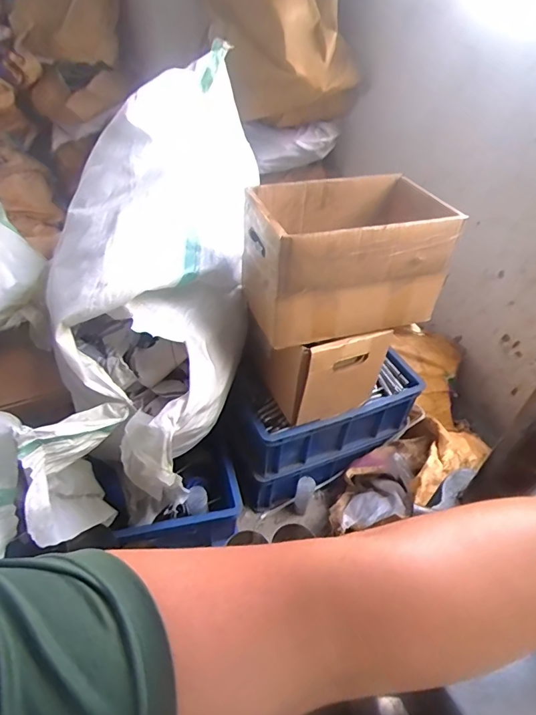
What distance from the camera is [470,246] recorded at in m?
1.149

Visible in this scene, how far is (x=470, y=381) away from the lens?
127.4cm

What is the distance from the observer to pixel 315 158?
140.5 centimetres

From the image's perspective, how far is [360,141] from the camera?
4.654 ft

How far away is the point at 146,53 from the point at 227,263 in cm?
131.7

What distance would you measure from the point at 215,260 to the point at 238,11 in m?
0.756

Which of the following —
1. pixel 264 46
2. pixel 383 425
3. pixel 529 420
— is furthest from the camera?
pixel 264 46

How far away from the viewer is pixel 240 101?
1.195 m

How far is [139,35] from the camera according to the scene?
1516 millimetres

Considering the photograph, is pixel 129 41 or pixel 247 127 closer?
pixel 247 127

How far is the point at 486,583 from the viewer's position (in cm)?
21.7

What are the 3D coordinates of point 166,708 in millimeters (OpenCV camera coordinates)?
(-44, 152, 187)

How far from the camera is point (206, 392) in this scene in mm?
697

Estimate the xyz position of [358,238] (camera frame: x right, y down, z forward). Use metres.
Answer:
(0.129, -0.169, 0.618)

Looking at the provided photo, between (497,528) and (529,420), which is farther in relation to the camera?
(529,420)

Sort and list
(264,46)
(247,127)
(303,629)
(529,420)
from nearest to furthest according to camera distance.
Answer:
1. (303,629)
2. (529,420)
3. (264,46)
4. (247,127)

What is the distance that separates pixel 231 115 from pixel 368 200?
0.427m

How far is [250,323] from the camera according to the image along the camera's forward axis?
0.915 metres

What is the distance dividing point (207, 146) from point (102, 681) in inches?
41.05

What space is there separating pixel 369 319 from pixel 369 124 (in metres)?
0.940

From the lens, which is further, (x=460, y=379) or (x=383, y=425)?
(x=460, y=379)

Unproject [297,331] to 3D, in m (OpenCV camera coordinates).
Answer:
(0.048, -0.042, 0.698)

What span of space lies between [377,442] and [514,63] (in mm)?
902
